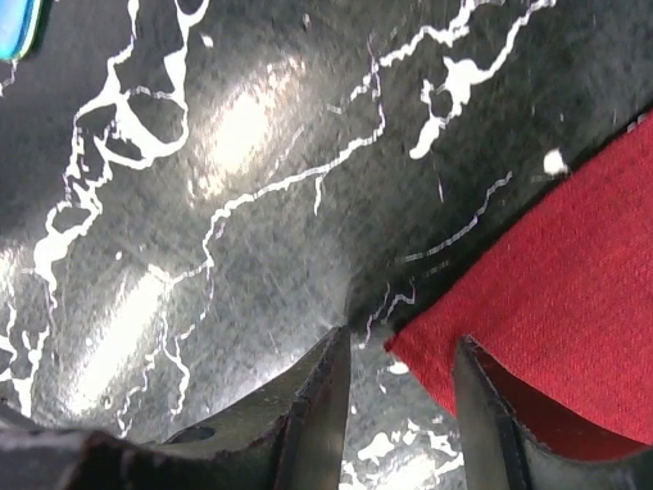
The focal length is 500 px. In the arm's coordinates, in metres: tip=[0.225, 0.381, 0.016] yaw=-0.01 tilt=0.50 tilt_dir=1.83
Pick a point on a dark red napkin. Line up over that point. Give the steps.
Dark red napkin: at (644, 298)
Going straight down, the gripper lands at: (399, 339)
Offset right in the picture ≈ 0.069 m
Offset up in the picture ≈ 0.018 m
Picture right, in the arm's axes = (cos(yaw), sin(yaw)) = (cos(-0.01), sin(-0.01)) = (1.000, -0.010)
Picture up, in the arm's axes = (-sin(yaw), cos(yaw)) = (0.010, 1.000)
Move = offset right × picture right + offset up × picture up = 0.069 × (1.000, -0.010) + 0.018 × (0.010, 1.000) = (0.069, 0.017) m
Goal = tip + move = (0.225, 0.381) + (0.069, 0.017) = (0.294, 0.398) m
Distance to move = √(0.069² + 0.017²) = 0.071 m
Lined up before moving (within 0.02 m)? 0.071 ≥ 0.02, so no
